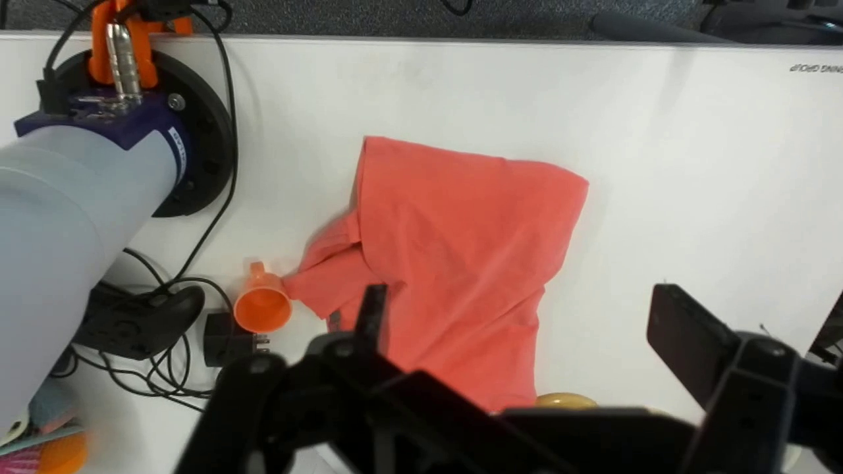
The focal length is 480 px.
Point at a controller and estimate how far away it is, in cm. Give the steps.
Position in the image: (135, 322)
Edge pixels: (137, 360), (140, 294)
Apparent size = sqrt((140 - 137)**2 + (360 - 294)**2) = 66 px
Physical size ~ 7.3 cm
Distance from the camera = focal length * physical size / apparent size = 480 * 7.3 / 66 = 53.1 cm
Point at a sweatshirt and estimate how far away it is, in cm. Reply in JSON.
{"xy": [460, 237], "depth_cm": 49.8}
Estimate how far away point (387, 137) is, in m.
0.474
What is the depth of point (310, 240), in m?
0.524
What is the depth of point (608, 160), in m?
0.510
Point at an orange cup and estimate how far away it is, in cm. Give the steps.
Position in the image: (263, 311)
Edge pixels: (253, 333), (276, 275)
Apparent size = sqrt((276 - 253)**2 + (333 - 275)**2) = 62 px
Physical size ~ 6.6 cm
Distance from the camera = focal length * physical size / apparent size = 480 * 6.6 / 62 = 51.1 cm
